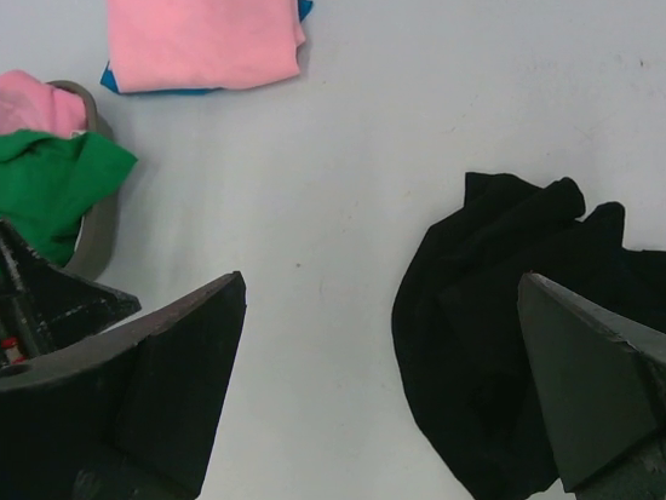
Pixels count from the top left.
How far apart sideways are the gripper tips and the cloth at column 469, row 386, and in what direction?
7.7 cm right
